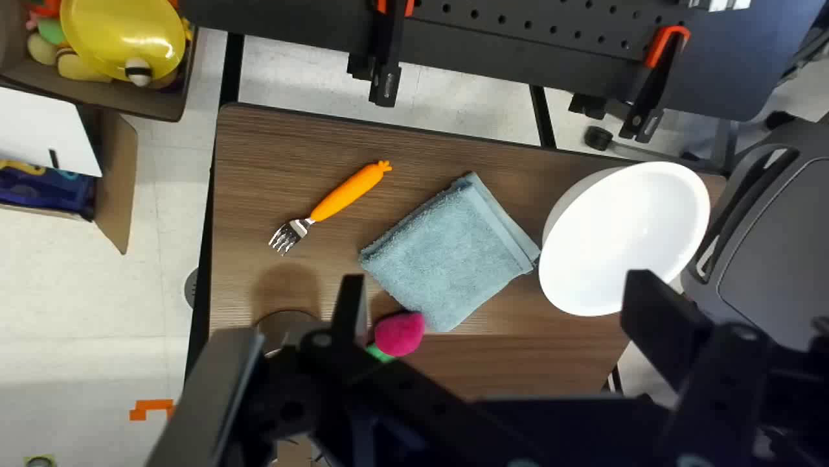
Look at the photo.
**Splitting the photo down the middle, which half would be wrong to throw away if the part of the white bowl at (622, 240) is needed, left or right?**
right

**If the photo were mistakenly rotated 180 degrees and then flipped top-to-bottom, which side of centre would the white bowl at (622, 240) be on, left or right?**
left

